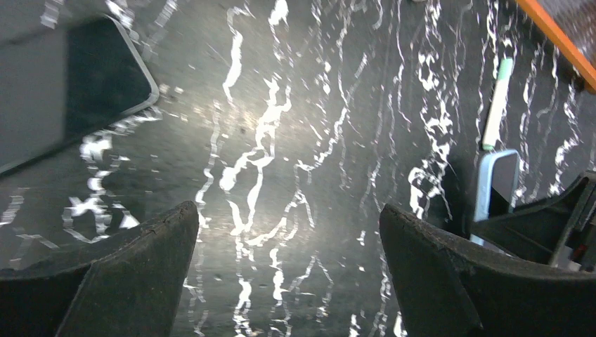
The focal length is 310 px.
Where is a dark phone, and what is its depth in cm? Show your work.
Pixel: (77, 82)
Opposite edges: (35, 34), (81, 136)
Apparent size = sqrt((81 - 35)^2 + (136 - 34)^2) = 112 px
True size ≈ 7.4 cm
Distance = focal length * true size / apparent size = 310 * 7.4 / 112 = 20.5 cm
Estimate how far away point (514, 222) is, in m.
0.301
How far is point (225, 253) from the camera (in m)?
0.276
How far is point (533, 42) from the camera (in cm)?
41.8
